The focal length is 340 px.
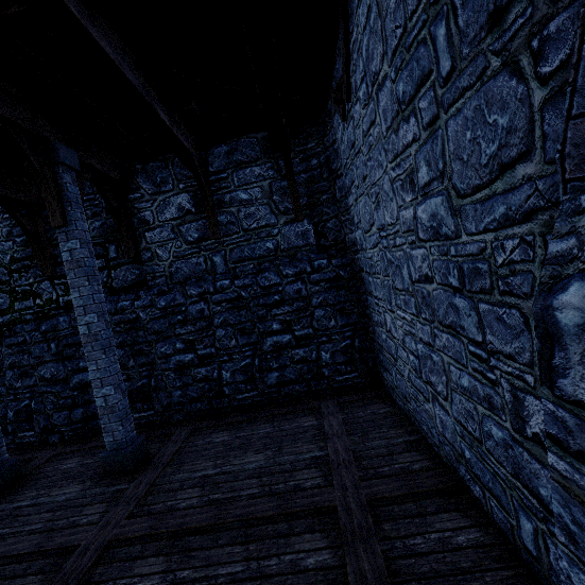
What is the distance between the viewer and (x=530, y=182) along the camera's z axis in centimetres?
185

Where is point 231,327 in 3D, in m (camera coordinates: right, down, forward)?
(-1.36, 0.79, 7.46)

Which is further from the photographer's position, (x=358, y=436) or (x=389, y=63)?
(x=358, y=436)

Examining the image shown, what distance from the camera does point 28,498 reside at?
203 inches

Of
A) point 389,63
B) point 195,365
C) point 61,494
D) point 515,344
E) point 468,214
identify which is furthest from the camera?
point 195,365

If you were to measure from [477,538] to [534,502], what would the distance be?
88 centimetres

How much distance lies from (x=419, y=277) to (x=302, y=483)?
114 inches

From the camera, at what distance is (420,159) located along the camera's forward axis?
125 inches

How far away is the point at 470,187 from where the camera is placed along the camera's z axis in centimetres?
243

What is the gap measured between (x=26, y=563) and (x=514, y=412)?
5240 mm

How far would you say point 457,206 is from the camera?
267 cm

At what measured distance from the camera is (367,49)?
4039mm

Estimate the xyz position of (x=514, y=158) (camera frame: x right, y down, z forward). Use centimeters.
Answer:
(121, -73, 194)

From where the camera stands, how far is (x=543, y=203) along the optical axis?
1.79 m

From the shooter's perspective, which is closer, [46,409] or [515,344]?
[515,344]

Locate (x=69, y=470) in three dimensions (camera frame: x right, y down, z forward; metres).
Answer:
(-4.06, 3.25, 5.90)

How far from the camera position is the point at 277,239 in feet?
25.5

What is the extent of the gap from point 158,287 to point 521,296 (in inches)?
288

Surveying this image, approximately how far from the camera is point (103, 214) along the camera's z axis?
7962 mm

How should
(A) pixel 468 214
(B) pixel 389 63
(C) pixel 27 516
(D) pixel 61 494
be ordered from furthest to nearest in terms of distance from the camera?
(D) pixel 61 494, (C) pixel 27 516, (B) pixel 389 63, (A) pixel 468 214

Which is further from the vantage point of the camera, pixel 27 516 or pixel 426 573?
pixel 27 516

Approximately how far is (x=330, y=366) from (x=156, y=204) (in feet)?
17.7

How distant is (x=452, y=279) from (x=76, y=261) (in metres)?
5.45
